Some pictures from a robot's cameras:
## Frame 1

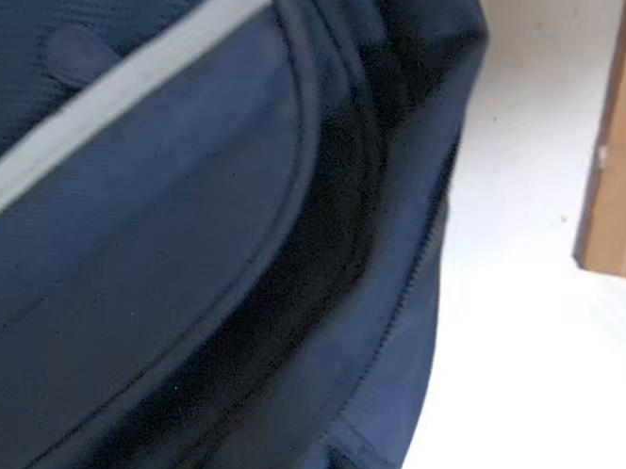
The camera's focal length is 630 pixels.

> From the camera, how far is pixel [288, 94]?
15.4 centimeters
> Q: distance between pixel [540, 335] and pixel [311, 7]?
13.0 centimeters
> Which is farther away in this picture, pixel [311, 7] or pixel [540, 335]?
pixel [540, 335]
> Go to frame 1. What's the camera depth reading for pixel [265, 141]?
15.2 centimeters
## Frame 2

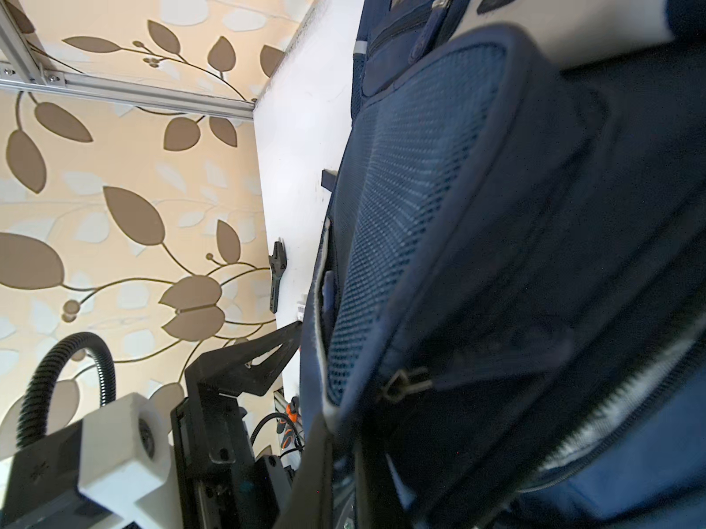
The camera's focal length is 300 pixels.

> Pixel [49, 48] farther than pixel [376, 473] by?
43.3 centimeters
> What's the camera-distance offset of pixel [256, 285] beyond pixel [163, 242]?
12.2 centimeters
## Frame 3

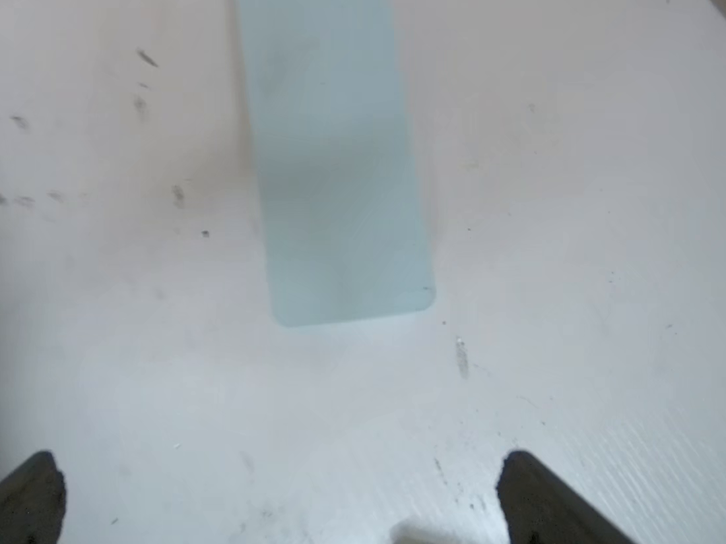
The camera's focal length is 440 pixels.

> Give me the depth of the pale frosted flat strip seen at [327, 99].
19.9 centimeters
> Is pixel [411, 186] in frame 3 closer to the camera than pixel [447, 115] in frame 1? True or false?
false
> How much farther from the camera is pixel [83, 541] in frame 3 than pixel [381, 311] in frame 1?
4.0 centimeters
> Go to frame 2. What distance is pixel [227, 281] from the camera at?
76.9 centimeters
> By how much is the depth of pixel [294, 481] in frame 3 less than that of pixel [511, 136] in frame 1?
3.3 centimeters
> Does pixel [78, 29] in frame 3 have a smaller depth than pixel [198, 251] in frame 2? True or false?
true
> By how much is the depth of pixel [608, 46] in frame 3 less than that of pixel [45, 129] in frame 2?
36.0 centimeters
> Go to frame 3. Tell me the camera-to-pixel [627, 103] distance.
21.2 centimeters
